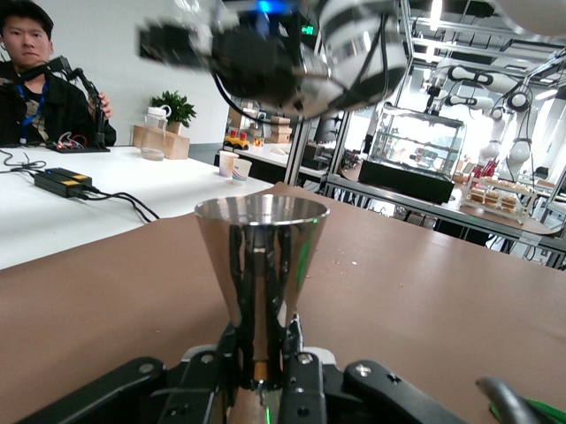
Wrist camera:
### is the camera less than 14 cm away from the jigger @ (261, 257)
yes

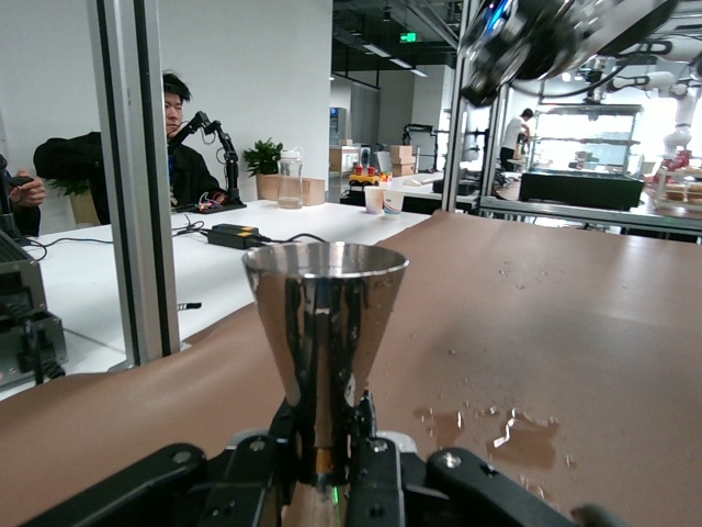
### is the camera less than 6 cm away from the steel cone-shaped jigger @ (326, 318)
no

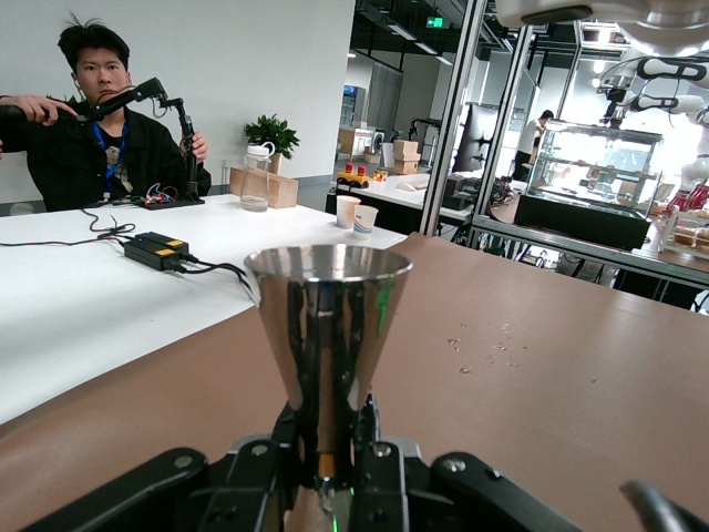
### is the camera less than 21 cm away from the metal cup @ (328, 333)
yes

